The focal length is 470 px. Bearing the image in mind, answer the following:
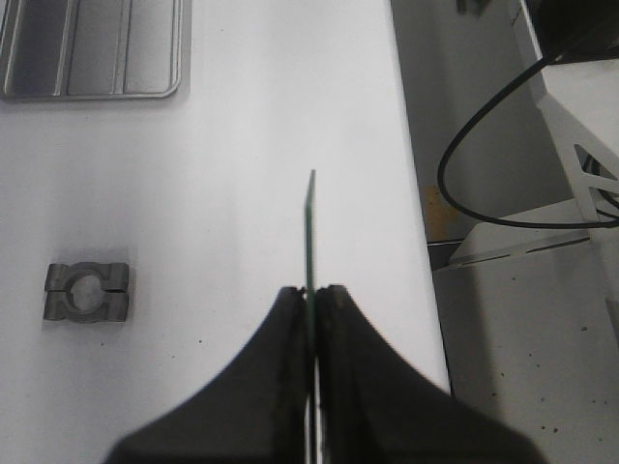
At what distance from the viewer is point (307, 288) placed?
0.117 metres

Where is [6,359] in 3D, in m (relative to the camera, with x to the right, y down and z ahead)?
(-0.199, 0.098, 0.313)

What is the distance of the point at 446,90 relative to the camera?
1.241m

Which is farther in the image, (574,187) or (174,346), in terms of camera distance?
(574,187)

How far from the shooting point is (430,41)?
1.287 m

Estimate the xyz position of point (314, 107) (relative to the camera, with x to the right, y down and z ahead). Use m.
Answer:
(0.004, -0.083, 0.383)

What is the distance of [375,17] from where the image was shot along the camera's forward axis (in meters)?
0.412

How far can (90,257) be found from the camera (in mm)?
337

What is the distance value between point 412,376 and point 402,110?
33.3 centimetres

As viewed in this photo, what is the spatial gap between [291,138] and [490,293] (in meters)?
0.490

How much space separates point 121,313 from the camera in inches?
12.41

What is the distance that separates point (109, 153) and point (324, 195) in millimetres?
167

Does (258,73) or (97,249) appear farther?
(258,73)

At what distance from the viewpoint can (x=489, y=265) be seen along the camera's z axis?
0.731m

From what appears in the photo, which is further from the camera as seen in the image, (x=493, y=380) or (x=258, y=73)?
(x=493, y=380)

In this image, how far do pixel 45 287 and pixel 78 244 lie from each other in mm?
37

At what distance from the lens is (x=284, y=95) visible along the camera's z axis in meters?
0.386

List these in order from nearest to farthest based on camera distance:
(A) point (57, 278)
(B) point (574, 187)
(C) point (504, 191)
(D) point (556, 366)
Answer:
(A) point (57, 278)
(B) point (574, 187)
(D) point (556, 366)
(C) point (504, 191)

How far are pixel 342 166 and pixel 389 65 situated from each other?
0.332 feet

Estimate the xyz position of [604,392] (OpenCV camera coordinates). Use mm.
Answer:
(337, 209, 546)

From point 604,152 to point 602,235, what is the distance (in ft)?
0.386

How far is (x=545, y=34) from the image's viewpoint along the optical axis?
1.312 feet

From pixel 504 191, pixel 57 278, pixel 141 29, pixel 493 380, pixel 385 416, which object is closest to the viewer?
pixel 385 416
